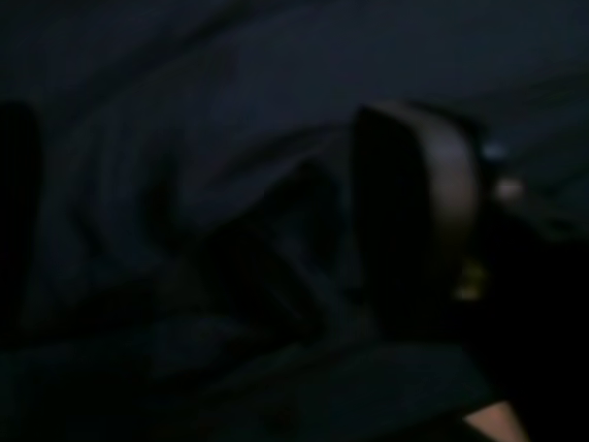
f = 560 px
Could you estimate how far the point at <57, 10> is from the camera?
1: 1277 mm 2: 167 mm 3: 329 mm 4: 648 mm
2
Compare the point at <211, 35> with the point at <448, 48>: which one is closer to the camera?
1: the point at <211, 35> 2: the point at <448, 48>
1
Straight-line distance, the point at <57, 10> to the point at <351, 416>?
1: 137 mm 2: 194 mm 3: 96 mm 4: 277 mm
2
Farther one, the point at <50, 258> or the point at <315, 388>?
1: the point at <315, 388> 2: the point at <50, 258>
1
Please estimate how far the point at <50, 258> lies from the point at <448, 48>.
1: 77 mm 2: 118 mm 3: 279 mm 4: 181 mm
4
depth from camera for the point at <123, 120>
1: 331 mm 2: 181 mm 3: 99 mm
2
The point at <351, 416> is how far from the camera?
1: 143 mm 2: 427 mm 3: 247 mm
3
Roughly how far is the point at <315, 388> from the point at <211, 35> in the actual scene?
1: 566 mm 2: 144 mm 3: 285 mm
2
